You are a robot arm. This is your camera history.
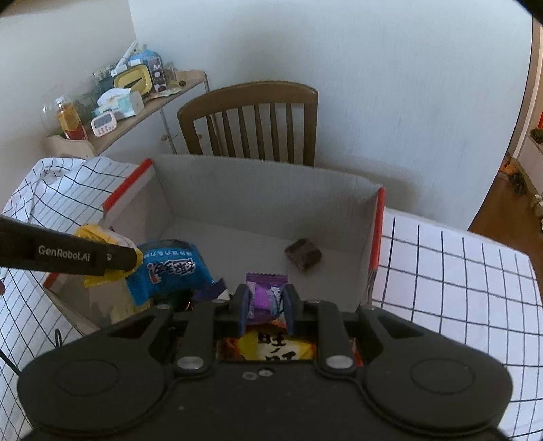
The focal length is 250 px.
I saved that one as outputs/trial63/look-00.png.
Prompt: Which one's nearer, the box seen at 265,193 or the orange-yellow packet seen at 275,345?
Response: The orange-yellow packet.

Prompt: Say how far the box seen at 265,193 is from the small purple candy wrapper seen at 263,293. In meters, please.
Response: 0.16 metres.

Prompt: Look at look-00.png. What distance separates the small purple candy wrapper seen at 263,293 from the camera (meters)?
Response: 0.14 metres.

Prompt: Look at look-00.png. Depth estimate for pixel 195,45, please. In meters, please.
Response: 0.80 metres.

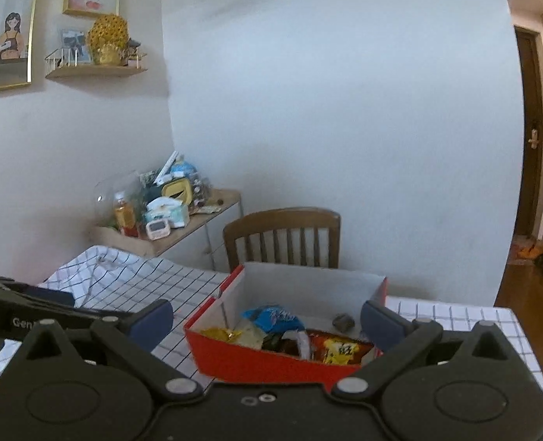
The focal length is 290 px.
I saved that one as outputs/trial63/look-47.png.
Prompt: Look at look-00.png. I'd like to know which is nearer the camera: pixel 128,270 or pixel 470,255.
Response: Pixel 128,270.

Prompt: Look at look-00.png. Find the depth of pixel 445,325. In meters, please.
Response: 0.22 metres.

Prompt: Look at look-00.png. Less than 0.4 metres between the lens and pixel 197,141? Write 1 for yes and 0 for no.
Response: 0

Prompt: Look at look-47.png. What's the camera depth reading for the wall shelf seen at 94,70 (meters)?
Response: 0.81 metres.

